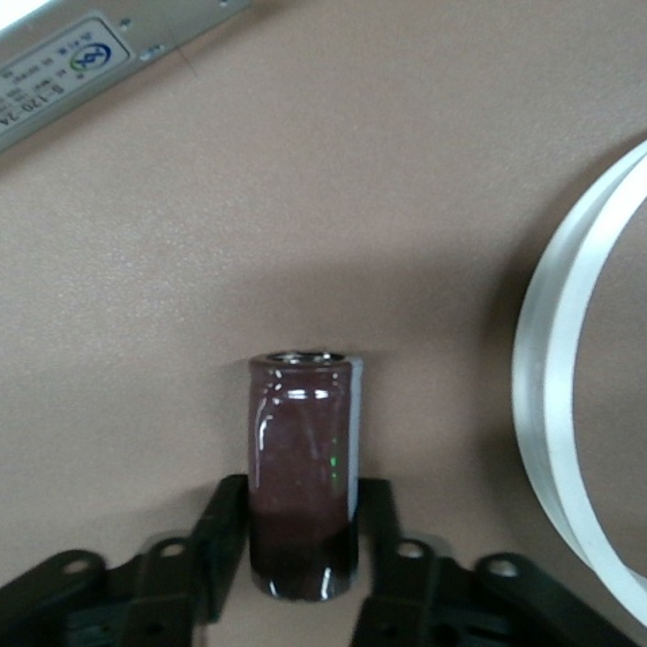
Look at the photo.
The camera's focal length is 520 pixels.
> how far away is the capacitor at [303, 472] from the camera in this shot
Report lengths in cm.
13.4 cm
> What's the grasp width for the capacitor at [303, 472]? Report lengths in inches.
1.1 in
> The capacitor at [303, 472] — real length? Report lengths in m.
0.064 m
